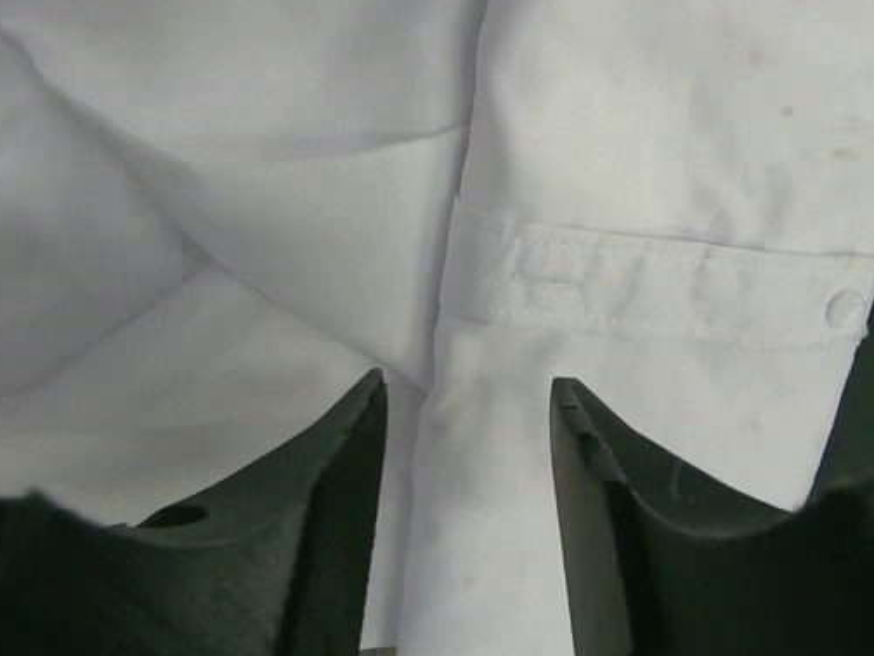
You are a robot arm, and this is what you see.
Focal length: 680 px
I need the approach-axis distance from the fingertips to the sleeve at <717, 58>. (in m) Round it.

0.06 m

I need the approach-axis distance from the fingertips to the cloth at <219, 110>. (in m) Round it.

0.05 m

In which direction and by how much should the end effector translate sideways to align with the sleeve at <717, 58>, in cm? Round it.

right by 6 cm

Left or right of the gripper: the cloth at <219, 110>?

left

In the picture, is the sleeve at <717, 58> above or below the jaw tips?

above

